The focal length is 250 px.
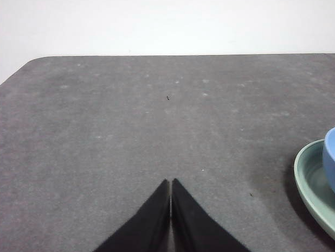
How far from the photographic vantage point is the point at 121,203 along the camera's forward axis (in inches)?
10.18

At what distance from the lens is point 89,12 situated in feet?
2.06

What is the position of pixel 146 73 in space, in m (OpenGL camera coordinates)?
(-0.051, 0.124, -0.584)

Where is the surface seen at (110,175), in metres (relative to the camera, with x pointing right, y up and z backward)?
(-0.068, -0.059, -0.294)

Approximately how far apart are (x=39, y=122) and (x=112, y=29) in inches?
14.36

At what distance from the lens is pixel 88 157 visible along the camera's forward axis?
0.32 m

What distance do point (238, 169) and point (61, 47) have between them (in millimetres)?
580

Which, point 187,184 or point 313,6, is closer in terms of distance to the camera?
point 187,184

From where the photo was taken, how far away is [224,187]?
278mm

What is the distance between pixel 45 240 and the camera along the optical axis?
0.732ft

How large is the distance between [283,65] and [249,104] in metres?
0.27

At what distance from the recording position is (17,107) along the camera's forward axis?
0.43 meters

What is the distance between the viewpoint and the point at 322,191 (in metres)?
0.27

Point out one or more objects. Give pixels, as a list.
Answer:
- bowl [334, 164]

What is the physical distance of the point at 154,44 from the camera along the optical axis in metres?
0.68

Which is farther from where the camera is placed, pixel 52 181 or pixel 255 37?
pixel 255 37

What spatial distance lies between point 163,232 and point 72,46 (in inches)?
26.53

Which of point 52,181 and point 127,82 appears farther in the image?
point 127,82
